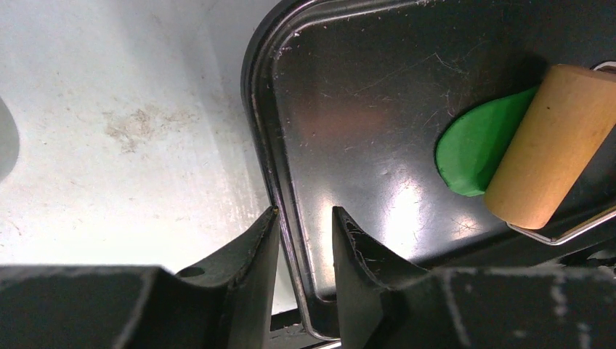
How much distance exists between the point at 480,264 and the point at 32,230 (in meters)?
0.32

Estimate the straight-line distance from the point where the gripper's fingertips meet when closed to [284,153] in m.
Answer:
0.04

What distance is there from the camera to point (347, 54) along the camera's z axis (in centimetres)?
15.0

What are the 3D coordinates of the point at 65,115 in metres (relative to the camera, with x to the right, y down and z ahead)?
(-0.102, -0.025, 0.129)

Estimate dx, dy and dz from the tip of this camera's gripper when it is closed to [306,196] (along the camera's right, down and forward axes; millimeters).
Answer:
(0, -5, 40)

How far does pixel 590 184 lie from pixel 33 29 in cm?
38.8

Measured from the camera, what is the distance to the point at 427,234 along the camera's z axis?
0.24 metres

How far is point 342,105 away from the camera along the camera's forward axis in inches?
6.44

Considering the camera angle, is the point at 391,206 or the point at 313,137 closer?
the point at 313,137

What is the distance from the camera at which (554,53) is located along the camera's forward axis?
0.19m

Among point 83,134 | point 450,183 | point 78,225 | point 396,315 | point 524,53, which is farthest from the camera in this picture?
point 450,183

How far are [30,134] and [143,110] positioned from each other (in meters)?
0.05

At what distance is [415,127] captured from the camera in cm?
18.6

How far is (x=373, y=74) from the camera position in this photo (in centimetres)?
15.9

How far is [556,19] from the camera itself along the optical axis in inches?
6.84

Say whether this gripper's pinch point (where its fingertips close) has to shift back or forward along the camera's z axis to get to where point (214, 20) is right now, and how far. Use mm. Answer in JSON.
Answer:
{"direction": "back", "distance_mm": 23}

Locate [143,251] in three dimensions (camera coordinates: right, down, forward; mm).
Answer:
(-94, 43, 176)

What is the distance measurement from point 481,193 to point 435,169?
0.05 meters

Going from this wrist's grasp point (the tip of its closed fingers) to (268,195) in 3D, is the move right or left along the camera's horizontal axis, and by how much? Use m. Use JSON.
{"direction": "left", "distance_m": 0.021}

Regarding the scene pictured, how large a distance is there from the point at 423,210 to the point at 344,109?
10.9cm

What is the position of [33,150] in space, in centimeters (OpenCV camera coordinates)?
(-11.9, -1.0, 13.2)

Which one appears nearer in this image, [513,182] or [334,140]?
[334,140]

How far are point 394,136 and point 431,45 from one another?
0.170 feet

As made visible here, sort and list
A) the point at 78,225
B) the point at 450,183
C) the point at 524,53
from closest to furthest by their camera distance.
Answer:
the point at 78,225 → the point at 524,53 → the point at 450,183

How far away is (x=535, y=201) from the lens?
0.627ft

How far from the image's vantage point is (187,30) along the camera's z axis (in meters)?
0.12

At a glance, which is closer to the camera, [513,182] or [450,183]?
[513,182]
